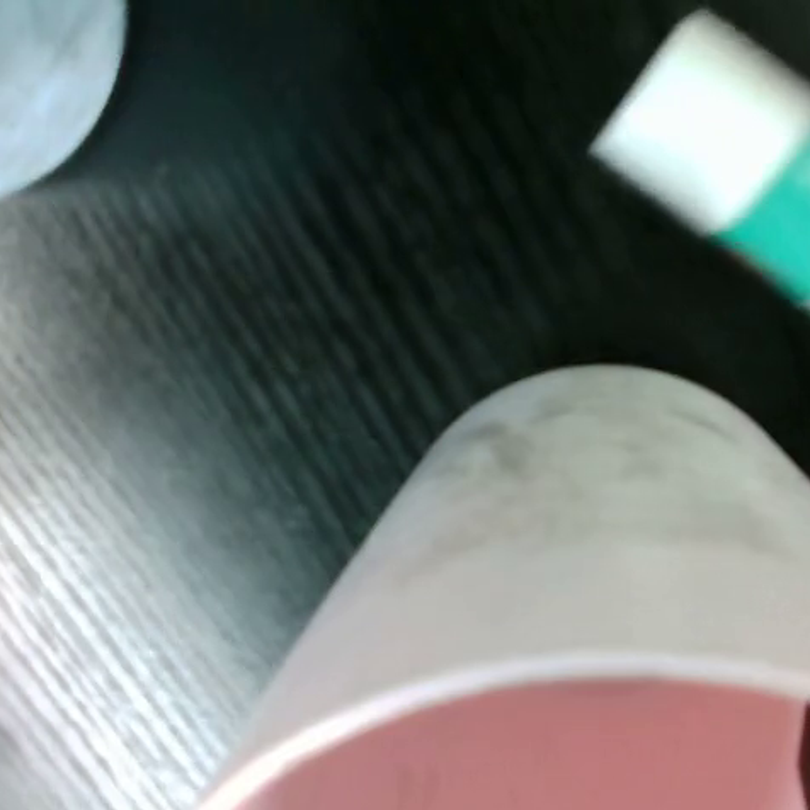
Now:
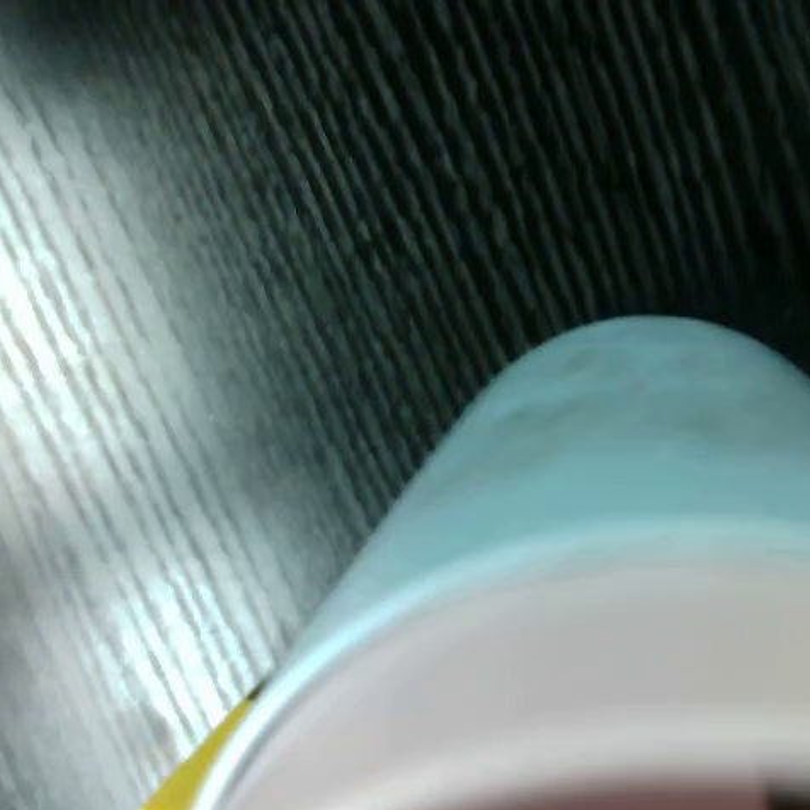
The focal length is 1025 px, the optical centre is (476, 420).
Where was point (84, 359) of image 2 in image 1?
out of view
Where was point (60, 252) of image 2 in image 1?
out of view
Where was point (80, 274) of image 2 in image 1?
out of view
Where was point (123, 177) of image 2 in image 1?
out of view
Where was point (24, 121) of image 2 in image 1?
out of view
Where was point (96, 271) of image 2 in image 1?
out of view
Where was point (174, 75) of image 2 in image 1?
out of view
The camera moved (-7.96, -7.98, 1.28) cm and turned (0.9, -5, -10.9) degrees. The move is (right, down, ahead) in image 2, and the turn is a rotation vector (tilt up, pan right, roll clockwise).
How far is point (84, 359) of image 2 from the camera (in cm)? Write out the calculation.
In image 1: out of view, so can't triangulate
Depth by eye ≈ 18.0 cm
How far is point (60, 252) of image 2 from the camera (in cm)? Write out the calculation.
In image 1: out of view, so can't triangulate
Depth by eye ≈ 17.6 cm
